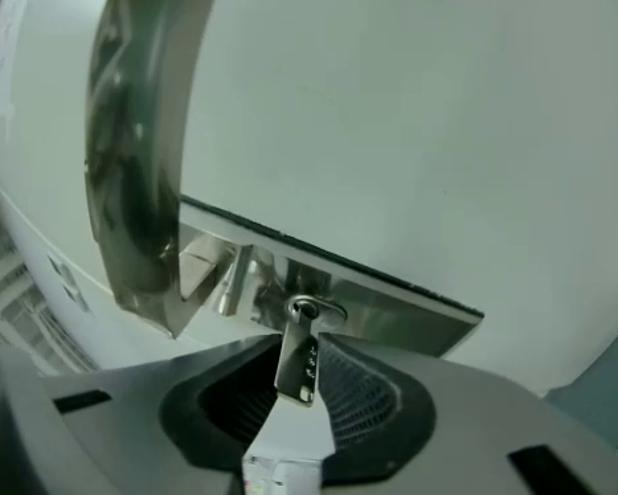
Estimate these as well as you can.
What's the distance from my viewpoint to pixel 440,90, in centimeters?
7.3
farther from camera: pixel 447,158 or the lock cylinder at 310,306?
lock cylinder at 310,306
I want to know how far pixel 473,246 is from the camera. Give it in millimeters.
111
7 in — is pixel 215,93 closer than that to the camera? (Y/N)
Y.
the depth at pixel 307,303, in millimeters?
137
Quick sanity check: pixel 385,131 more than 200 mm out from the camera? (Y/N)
N.
